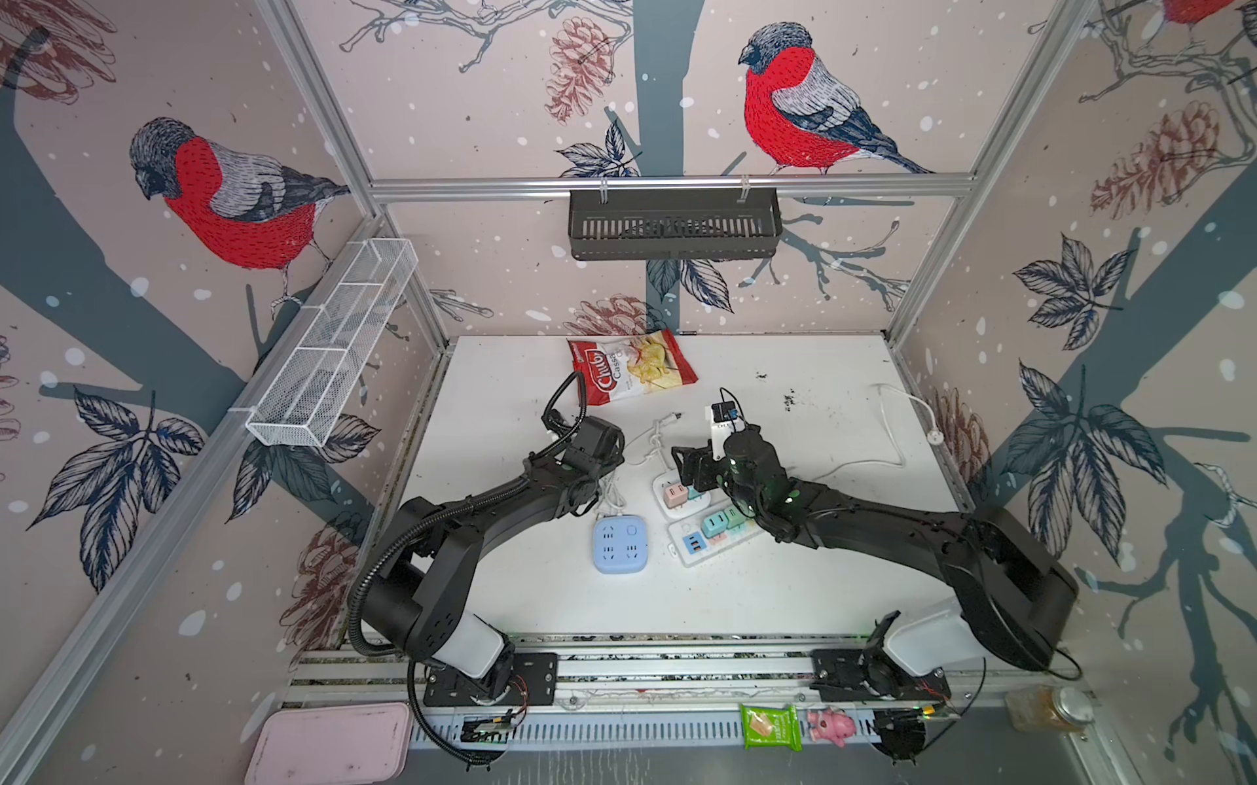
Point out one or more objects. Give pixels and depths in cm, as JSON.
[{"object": "white wire shelf", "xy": [373, 279], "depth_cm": 92.0}, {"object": "pink pig toy", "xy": [838, 725], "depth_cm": 68.5}, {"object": "green snack packet", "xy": [761, 727], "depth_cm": 69.5}, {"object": "white power strip cable", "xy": [935, 437], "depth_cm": 101.7}, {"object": "pink tray", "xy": [370, 734], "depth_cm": 68.8}]
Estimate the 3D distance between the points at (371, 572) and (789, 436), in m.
0.831
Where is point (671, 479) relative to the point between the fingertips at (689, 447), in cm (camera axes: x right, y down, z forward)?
-2.9, 7.5, 7.7
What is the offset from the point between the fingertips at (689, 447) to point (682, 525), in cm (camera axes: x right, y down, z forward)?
-1.2, 14.7, 1.7
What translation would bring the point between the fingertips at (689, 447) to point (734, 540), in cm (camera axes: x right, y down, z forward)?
8.2, 16.9, 0.0
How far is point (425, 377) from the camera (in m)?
1.221
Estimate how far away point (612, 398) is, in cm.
108.8
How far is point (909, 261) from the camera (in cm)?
110.3
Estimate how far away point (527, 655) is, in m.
0.766
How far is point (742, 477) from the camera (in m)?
0.672
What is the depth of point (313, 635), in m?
0.807
